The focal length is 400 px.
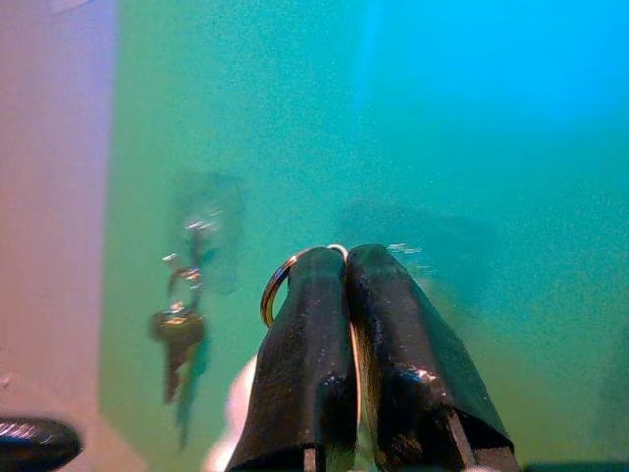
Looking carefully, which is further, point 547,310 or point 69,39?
point 69,39

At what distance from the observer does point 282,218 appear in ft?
0.533

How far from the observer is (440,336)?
6.6 cm

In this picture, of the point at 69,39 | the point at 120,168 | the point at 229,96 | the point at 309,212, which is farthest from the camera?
the point at 69,39

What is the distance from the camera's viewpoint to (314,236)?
153 mm

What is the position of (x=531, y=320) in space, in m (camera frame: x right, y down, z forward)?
(0.061, 0.025, 0.111)

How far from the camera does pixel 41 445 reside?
12.4cm

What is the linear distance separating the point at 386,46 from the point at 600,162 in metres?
0.072

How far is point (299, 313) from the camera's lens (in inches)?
2.74

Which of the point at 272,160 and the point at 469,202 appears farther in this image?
the point at 272,160

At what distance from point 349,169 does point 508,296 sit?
6.6 cm

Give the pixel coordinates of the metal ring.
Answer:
[274,289]

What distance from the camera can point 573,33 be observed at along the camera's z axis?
102 mm

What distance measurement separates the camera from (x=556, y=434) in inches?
4.30

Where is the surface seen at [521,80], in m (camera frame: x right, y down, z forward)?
(0.057, -0.041, 0.109)

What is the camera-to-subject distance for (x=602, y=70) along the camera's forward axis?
0.099 meters

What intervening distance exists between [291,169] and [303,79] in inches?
1.36

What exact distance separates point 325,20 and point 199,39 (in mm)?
72
